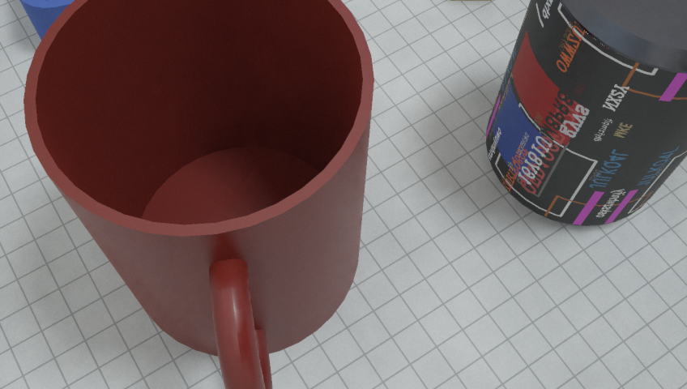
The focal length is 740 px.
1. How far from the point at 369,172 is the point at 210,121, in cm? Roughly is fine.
7
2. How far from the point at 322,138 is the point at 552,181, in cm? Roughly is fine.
9
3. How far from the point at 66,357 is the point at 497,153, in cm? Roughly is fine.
18
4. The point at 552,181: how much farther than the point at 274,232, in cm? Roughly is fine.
9
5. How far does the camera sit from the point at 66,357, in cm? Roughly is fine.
27
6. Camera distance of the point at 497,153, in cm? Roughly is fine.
30
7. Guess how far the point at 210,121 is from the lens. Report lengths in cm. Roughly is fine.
29
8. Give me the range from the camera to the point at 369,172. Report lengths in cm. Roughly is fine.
31
